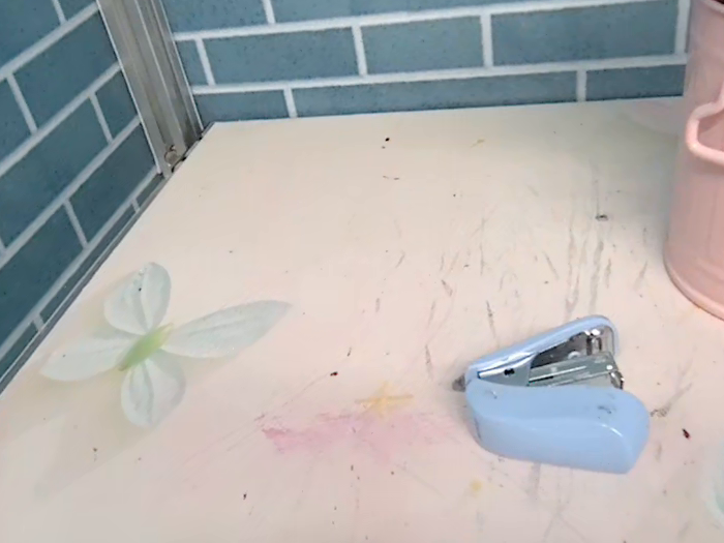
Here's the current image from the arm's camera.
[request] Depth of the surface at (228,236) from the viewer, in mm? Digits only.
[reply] 402
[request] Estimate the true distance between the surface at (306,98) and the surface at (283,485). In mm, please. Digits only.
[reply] 347
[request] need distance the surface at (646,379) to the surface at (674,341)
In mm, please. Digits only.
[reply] 23
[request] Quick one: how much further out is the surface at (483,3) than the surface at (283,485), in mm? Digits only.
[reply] 205
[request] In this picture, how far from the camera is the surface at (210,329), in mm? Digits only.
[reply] 340
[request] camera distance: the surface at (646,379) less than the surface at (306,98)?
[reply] Yes.
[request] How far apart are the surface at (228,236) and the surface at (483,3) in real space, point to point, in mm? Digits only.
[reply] 229
